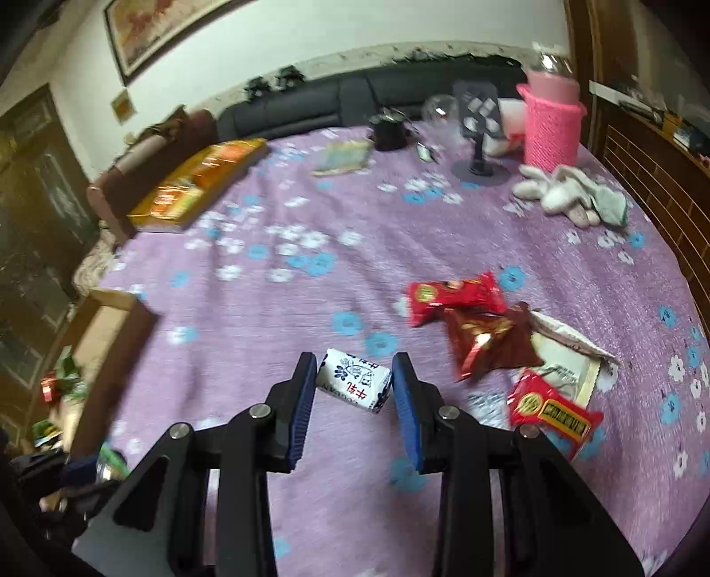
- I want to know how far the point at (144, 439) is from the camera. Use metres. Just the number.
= 0.156
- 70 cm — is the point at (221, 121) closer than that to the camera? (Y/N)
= N
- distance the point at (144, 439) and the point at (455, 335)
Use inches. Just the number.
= 10.2
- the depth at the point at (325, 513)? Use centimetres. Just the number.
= 11.4
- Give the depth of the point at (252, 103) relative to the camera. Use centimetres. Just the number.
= 119.3
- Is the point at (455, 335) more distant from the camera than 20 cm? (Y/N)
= N
